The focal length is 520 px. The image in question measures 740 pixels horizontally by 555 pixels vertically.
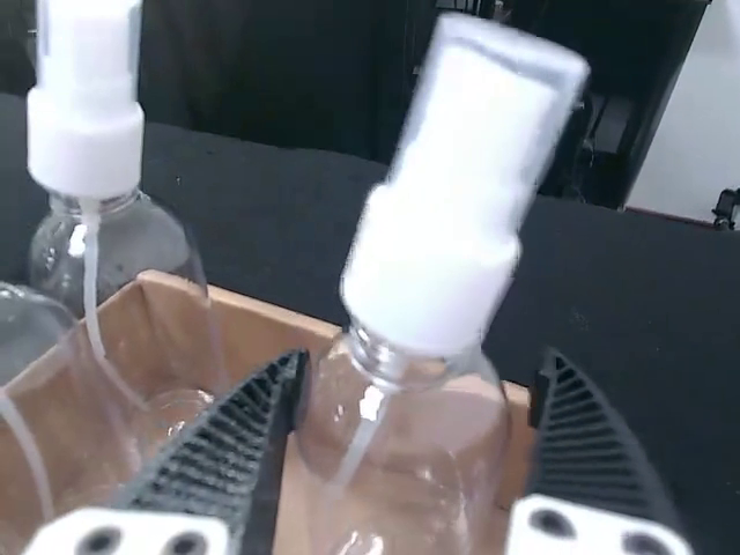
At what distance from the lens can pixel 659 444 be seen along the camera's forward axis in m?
0.186

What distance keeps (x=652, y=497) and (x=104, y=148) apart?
0.117 m

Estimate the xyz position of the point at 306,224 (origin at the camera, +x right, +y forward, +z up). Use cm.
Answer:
(-3.1, 28.5, 2.6)

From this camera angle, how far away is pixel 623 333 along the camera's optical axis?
0.223 m

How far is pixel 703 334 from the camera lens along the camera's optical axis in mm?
223

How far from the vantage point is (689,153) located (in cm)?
150.3

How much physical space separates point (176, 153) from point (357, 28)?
0.296 m

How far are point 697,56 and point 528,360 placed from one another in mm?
1547

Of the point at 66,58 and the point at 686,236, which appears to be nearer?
the point at 66,58

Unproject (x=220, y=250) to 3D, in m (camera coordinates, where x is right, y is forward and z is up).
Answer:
(-0.073, 0.267, 0.011)

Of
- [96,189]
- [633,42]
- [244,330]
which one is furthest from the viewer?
[633,42]

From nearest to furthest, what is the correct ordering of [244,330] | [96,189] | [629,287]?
[96,189]
[244,330]
[629,287]

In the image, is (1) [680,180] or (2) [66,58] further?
(1) [680,180]

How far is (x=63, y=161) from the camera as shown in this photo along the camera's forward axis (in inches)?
4.20

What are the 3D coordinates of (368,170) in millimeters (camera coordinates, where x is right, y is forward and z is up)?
(3, 327, 63)

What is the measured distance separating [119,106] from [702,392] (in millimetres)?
218

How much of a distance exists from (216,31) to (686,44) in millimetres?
1346

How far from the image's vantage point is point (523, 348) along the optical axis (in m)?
0.218

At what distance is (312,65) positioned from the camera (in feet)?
1.840

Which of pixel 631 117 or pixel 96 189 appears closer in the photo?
pixel 96 189

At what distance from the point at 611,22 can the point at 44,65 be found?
5.272ft

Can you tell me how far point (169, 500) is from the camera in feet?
0.271

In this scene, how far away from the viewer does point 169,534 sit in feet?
0.240
